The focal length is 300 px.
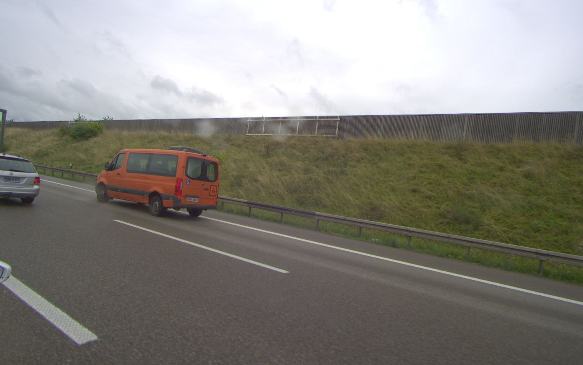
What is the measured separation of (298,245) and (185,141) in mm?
28685

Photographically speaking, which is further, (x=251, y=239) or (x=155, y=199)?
(x=155, y=199)

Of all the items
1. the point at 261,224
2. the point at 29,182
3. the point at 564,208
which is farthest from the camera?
the point at 564,208

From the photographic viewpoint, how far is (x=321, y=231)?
12.9m

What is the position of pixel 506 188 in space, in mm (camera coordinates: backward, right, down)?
(-15867, 11291, -112)

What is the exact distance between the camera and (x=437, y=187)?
56.5ft

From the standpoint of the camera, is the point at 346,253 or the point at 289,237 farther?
the point at 289,237

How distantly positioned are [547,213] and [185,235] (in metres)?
15.6

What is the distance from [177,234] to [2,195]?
4.46m

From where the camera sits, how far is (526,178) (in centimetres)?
1612

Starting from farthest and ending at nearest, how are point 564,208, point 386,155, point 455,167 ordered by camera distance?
point 386,155 > point 455,167 > point 564,208

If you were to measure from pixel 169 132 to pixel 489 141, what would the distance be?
35268 millimetres

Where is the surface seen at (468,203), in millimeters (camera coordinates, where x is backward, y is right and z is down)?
(-15500, 9086, 642)

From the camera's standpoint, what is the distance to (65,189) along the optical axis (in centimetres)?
1661

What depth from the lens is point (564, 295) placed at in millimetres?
6909

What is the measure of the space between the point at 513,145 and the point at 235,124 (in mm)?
25247

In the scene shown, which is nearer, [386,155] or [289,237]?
[289,237]

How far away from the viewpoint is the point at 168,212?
10.3 metres

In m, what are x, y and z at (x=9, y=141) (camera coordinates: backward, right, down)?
(-56.40, -53.33, -8.88)

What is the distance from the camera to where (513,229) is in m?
13.6

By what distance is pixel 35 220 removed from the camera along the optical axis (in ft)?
24.2

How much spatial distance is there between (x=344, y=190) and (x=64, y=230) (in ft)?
48.4

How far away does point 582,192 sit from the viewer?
14.4m
